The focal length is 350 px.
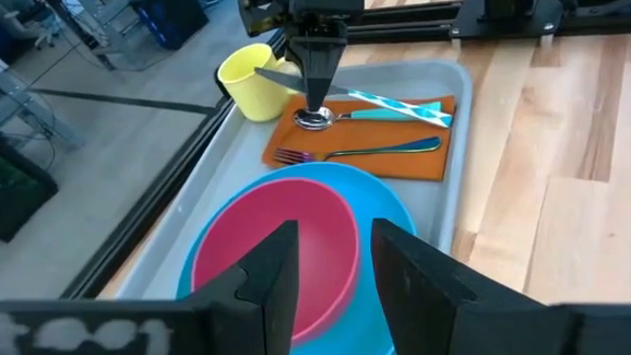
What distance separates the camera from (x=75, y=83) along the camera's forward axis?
3.676m

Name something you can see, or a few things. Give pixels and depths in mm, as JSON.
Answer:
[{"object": "fork", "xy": [364, 150], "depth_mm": 426}, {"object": "teal-handled spoon", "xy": [388, 104], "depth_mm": 438}]

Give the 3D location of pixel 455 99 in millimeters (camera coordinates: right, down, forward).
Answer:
(168, -93, 427)

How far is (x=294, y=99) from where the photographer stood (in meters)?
0.539

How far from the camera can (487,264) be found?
1.011 feet

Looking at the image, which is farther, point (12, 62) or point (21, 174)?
point (12, 62)

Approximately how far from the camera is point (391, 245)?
0.087 meters

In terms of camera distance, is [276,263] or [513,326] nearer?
[513,326]

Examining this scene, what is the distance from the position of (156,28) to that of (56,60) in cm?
215.9

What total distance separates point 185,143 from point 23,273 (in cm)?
117.1

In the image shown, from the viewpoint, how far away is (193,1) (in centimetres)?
323.9

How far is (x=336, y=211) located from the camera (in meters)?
0.299

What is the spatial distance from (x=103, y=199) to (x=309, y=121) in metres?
2.127

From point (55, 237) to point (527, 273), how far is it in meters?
2.514

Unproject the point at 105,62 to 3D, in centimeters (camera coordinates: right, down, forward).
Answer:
(-217.8, -118.7, 356.1)

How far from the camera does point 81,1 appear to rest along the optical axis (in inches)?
116.98

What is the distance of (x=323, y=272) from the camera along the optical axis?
12.24 inches
